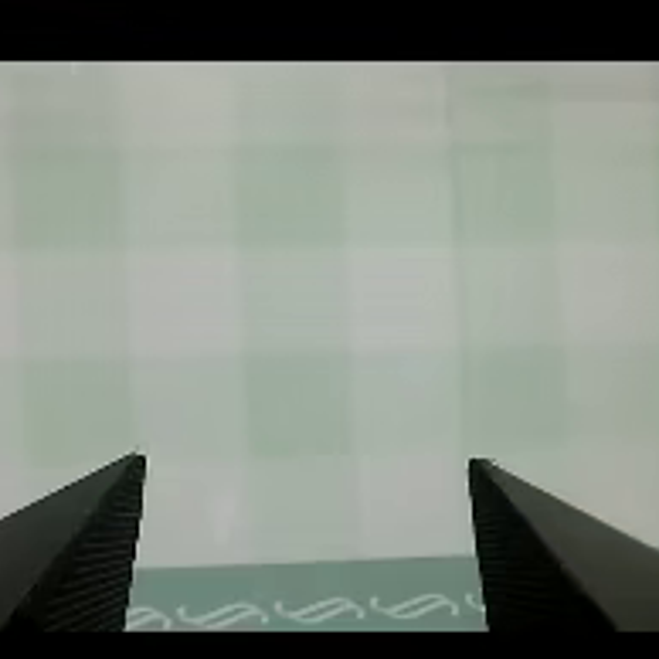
Q1. From this vantage point, how far off is pixel (137, 613) in millimetres?
A1. 290 mm

Q2. What's the camera's distance to pixel (348, 304) in millimetres?
A2. 302 mm

Q3. Next, the distance between pixel (419, 568) and pixel (276, 596). (Unit: millimetres)
A3. 53 mm

